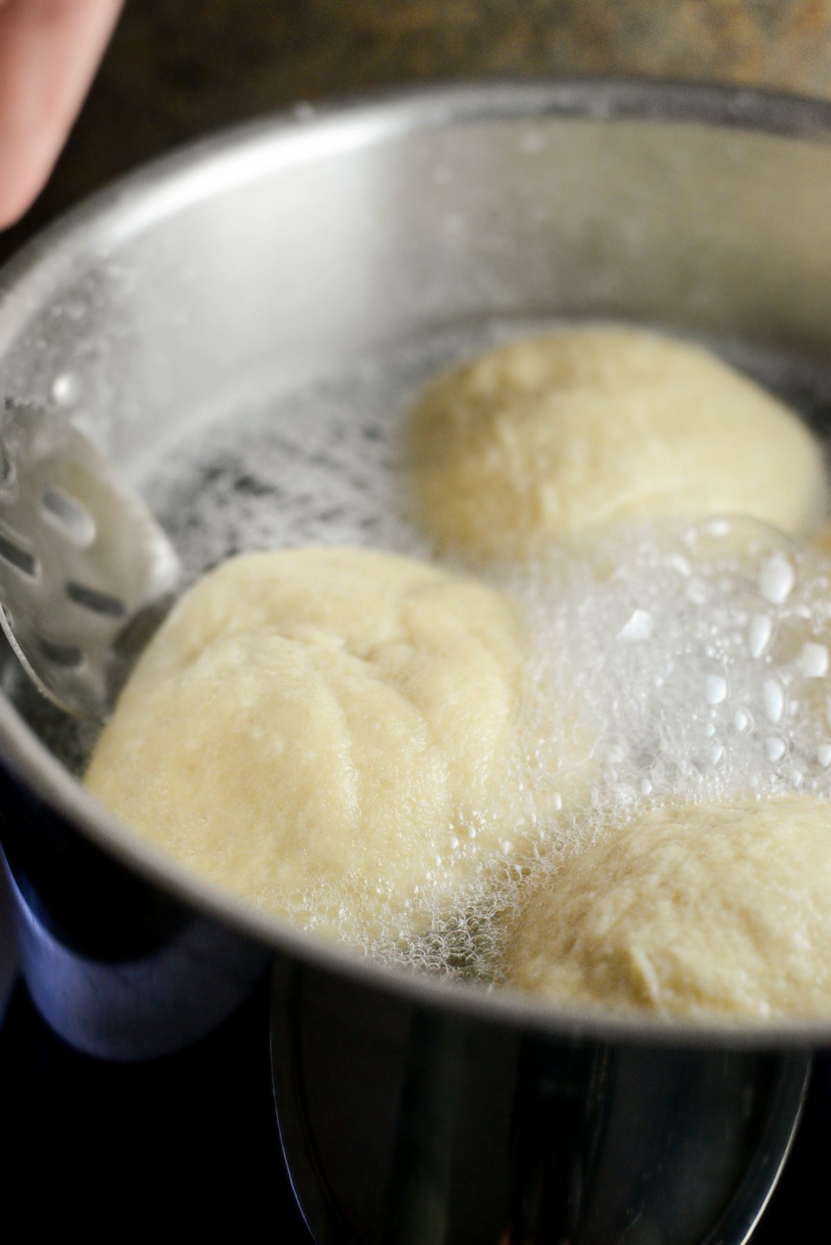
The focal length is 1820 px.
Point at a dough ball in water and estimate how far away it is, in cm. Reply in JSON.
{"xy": [325, 736], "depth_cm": 39.9}
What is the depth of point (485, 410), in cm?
50.3
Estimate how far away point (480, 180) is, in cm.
52.6
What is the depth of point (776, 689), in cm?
42.8
